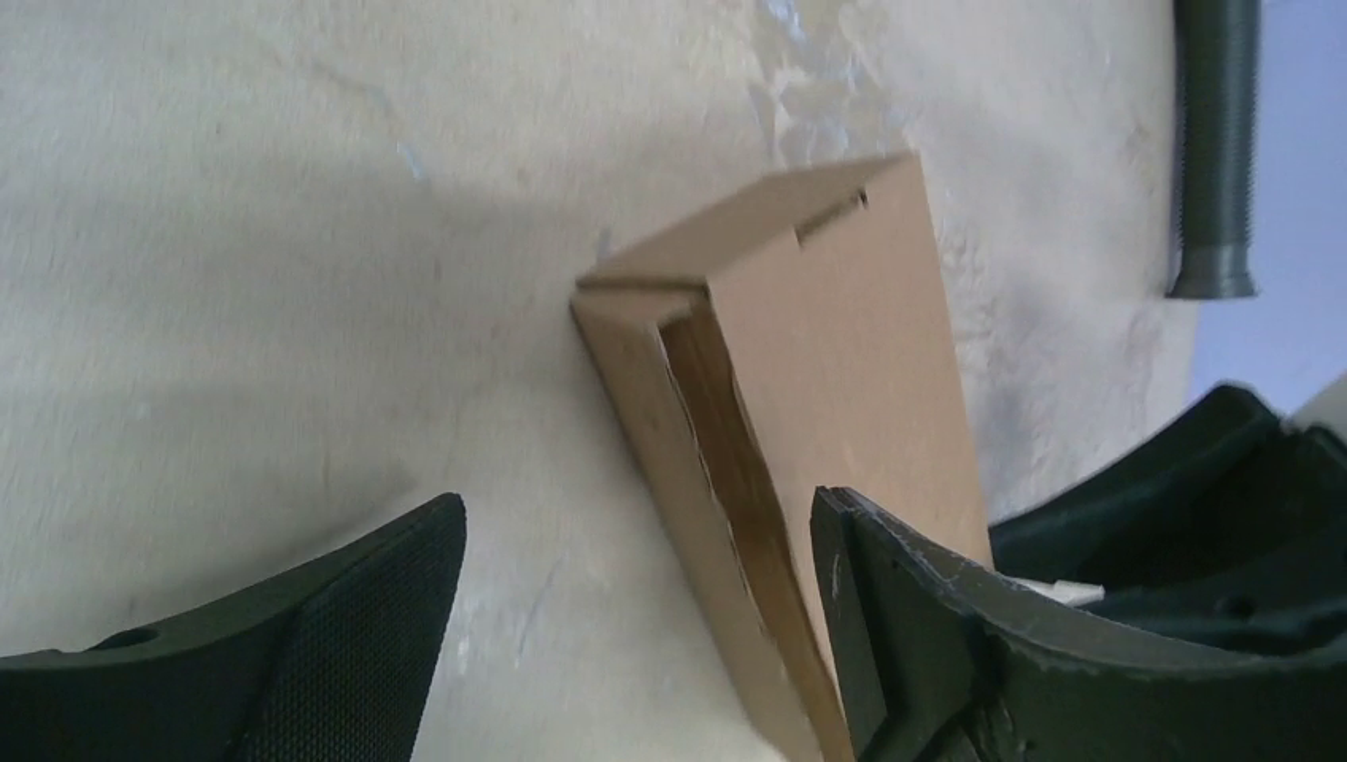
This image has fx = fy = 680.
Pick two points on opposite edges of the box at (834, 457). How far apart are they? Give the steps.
Real size: about 10.1 cm
Endpoints: (668, 529), (961, 403)
Size in the image = sqrt((961 - 668)^2 + (529 - 403)^2) = 319 px
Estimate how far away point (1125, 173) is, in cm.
44.4
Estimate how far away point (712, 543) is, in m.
0.186
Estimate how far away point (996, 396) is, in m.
0.351
